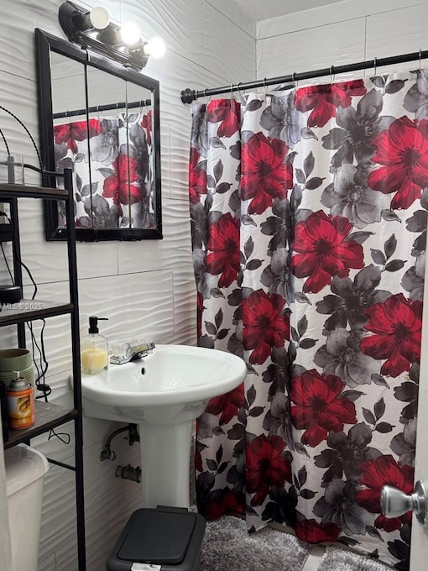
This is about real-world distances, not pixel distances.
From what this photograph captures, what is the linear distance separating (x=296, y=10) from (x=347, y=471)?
2344 mm

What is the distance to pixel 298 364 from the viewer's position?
208 centimetres

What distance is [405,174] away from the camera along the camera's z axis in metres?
1.85

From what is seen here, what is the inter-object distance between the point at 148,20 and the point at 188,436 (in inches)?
62.8

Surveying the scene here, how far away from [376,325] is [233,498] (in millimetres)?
1079

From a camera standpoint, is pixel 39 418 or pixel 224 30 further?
pixel 224 30

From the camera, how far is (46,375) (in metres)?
1.57

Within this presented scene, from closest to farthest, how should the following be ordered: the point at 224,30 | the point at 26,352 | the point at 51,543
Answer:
the point at 26,352 → the point at 51,543 → the point at 224,30

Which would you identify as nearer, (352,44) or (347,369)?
(347,369)

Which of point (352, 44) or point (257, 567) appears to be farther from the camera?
point (352, 44)

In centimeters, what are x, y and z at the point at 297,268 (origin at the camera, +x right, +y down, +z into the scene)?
(34, -7, 204)

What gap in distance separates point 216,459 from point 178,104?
162cm

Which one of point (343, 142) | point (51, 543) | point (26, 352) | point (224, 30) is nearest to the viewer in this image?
point (26, 352)

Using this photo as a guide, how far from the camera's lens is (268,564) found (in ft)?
6.44

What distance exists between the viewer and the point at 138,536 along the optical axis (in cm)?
148

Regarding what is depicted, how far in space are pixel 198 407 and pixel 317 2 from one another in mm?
2192

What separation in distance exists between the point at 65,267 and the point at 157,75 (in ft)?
3.08

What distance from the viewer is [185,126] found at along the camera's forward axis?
2258mm

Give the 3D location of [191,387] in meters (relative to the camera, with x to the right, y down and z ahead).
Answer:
(-0.07, 0.31, 1.50)

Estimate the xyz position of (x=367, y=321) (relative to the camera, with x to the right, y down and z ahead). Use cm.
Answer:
(61, 14, 197)

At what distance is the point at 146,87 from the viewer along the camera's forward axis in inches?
77.5

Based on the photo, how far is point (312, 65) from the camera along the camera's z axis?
8.93 feet

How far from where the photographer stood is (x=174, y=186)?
2.21 metres
